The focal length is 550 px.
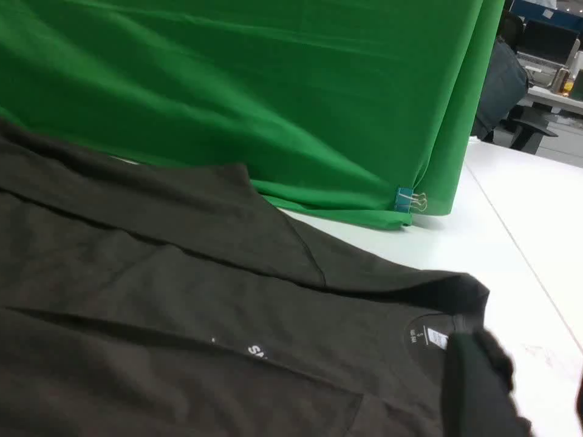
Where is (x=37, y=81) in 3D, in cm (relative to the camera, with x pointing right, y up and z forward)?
(-29.9, 16.3, 68.4)

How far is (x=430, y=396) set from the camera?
1.332ft

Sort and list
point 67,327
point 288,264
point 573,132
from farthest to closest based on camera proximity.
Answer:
point 573,132 → point 288,264 → point 67,327

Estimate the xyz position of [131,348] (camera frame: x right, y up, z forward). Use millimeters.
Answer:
(-109, -89, 386)

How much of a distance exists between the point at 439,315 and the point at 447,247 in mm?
186

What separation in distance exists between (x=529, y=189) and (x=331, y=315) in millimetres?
726

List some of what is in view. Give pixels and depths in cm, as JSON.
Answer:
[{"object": "binder clip", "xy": [409, 199], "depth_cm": 68.3}]

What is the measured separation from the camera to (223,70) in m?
0.66

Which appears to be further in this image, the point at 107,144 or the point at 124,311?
the point at 107,144

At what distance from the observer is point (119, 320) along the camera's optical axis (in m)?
0.41

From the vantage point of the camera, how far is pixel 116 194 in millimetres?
595

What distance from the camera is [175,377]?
1.221 ft

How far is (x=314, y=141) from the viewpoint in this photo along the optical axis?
676 mm

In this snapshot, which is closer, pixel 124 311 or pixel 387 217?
pixel 124 311

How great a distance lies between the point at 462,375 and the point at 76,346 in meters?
0.32

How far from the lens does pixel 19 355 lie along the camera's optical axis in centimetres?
35.6

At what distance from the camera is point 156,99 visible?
67.7 cm

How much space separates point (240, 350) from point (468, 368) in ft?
1.07
